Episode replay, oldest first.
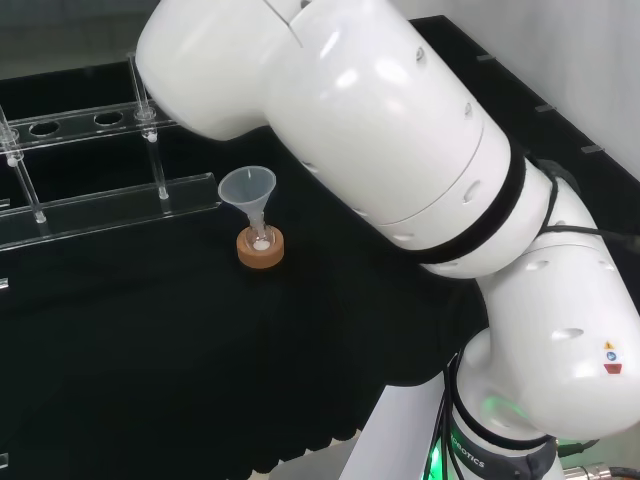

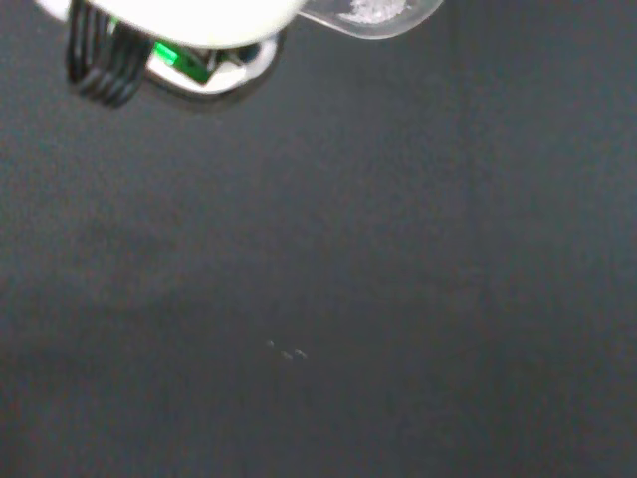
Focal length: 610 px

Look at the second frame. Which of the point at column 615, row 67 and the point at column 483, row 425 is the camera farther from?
Farther: the point at column 615, row 67
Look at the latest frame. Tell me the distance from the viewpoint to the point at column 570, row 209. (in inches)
13.6 inches.
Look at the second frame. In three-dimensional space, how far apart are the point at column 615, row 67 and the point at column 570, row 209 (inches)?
About 4.9 inches, straight-line.
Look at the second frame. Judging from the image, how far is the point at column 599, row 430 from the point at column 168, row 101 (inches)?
Best guess: 10.5 inches.
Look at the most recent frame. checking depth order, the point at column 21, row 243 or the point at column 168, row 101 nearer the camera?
The point at column 21, row 243 is closest.
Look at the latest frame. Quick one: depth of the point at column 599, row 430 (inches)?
11.4 inches.
